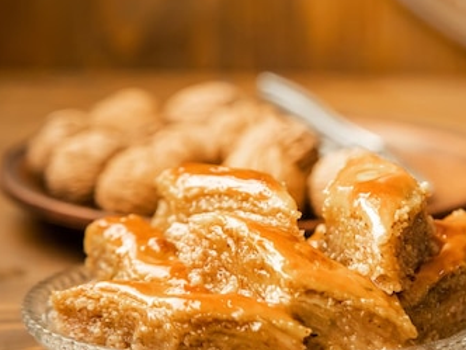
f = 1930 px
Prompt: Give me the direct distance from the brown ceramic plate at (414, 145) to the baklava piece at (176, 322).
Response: around 27.2cm

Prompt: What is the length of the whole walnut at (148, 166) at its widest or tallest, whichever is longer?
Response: around 4.5cm

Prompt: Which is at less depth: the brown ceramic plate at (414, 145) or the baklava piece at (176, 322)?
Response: the baklava piece

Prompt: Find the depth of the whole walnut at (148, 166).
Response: around 65.8cm

